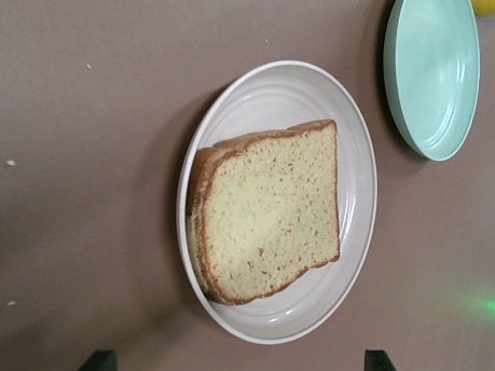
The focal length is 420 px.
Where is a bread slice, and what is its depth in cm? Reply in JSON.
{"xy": [263, 216], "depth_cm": 27.7}
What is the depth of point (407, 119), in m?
0.398
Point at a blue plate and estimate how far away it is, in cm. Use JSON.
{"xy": [431, 60], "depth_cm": 46.1}
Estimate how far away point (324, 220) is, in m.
0.326
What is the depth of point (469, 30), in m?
0.488
